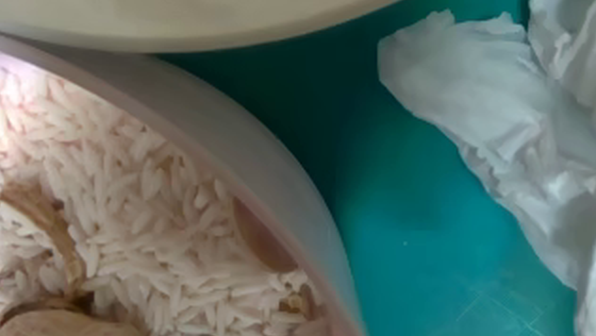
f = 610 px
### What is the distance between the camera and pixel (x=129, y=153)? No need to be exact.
11 cm.

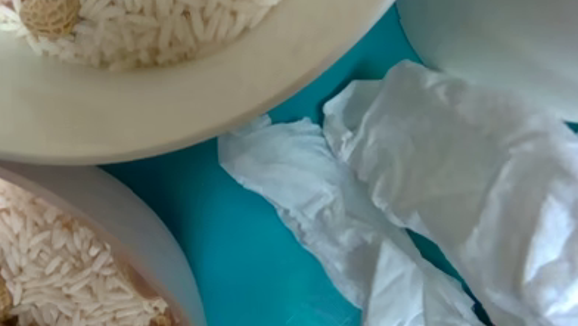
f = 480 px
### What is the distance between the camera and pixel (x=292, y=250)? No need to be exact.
13 cm.

